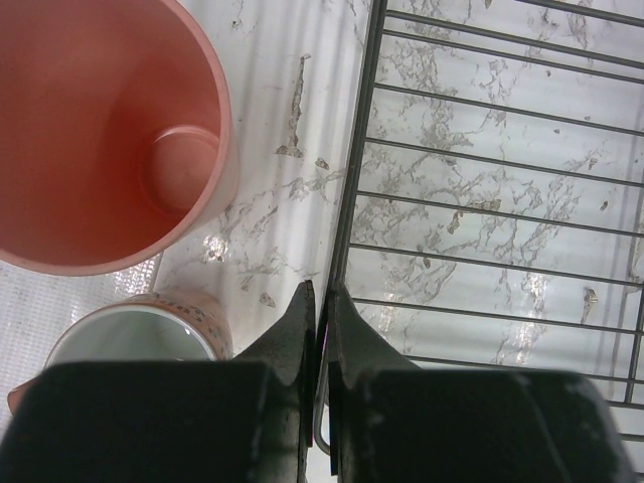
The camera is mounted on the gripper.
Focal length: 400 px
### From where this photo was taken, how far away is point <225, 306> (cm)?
24.1 cm

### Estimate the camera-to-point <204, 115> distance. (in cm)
21.9 cm

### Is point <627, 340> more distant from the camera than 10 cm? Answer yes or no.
yes

